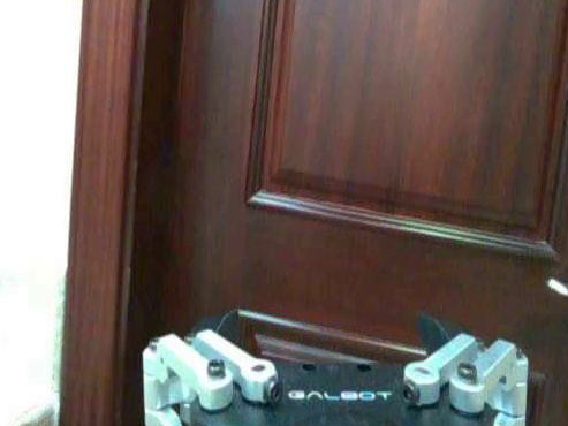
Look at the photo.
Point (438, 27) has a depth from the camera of 49 cm.
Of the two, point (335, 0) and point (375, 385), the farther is point (335, 0).
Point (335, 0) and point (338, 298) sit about 31 cm from each other.
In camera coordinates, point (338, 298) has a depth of 53 cm.
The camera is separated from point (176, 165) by 56 cm.
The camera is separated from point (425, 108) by 50 cm.
